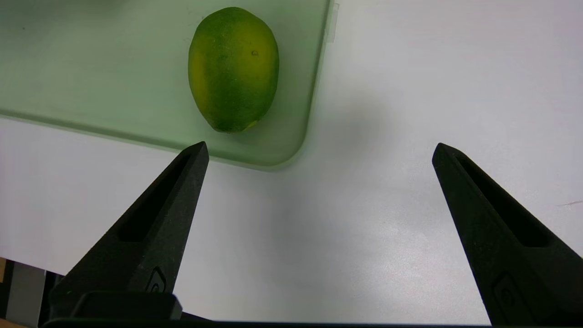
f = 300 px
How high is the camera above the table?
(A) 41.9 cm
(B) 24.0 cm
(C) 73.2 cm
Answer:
B
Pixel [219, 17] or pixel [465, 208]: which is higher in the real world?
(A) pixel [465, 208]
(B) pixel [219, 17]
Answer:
A
